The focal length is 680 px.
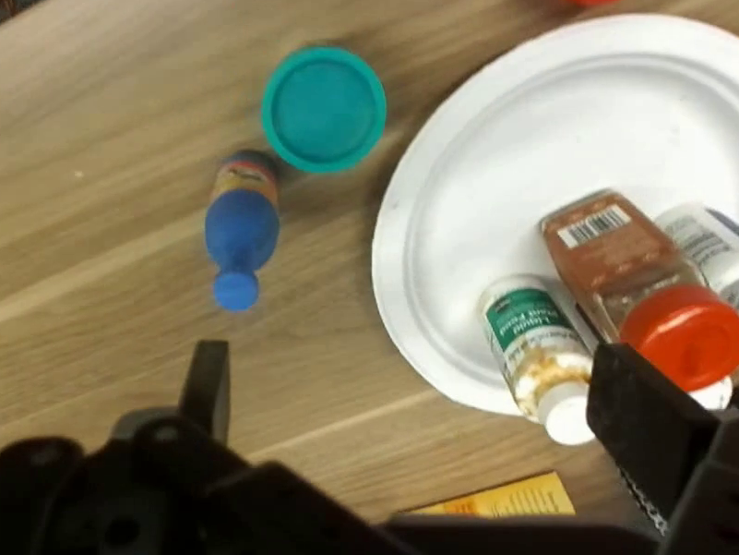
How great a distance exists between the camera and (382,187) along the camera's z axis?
1.154 feet

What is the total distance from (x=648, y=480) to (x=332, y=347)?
268 mm

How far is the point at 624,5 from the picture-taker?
0.32 meters

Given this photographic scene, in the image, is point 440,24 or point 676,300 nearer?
point 676,300

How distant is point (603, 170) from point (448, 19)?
112 mm

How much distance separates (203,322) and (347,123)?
161 mm

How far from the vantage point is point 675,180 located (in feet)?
1.20

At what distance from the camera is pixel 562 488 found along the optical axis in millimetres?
449

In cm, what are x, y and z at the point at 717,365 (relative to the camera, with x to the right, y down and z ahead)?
(13.6, 3.5, 28.8)

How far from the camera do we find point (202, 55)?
309 millimetres

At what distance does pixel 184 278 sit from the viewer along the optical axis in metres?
0.37

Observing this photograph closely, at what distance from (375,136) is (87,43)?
5.63 inches

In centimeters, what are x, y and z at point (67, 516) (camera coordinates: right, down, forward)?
(-4.3, 3.4, 9.2)

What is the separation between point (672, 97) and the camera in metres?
0.34

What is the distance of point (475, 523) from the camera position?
0.10 m

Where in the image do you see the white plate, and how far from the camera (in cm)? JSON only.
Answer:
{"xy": [521, 139], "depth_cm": 34.5}

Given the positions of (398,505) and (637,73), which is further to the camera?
(398,505)

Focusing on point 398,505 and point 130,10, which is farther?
point 398,505
